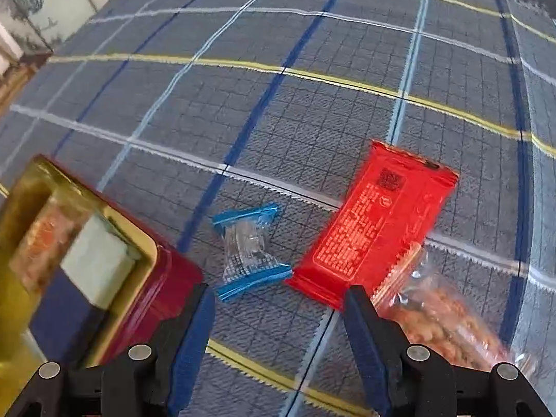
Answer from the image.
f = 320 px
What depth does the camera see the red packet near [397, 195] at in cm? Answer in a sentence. The distance from the camera to the red packet near [397, 195] comes out to 17.8 centimeters.
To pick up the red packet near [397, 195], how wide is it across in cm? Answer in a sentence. The width across the red packet near [397, 195] works out to 4.7 centimeters.
